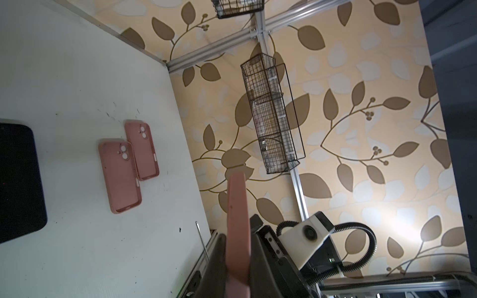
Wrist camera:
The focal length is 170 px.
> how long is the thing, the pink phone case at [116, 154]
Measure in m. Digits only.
0.151
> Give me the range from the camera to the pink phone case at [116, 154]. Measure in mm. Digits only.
386
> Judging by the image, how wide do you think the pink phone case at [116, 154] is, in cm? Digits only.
7.4
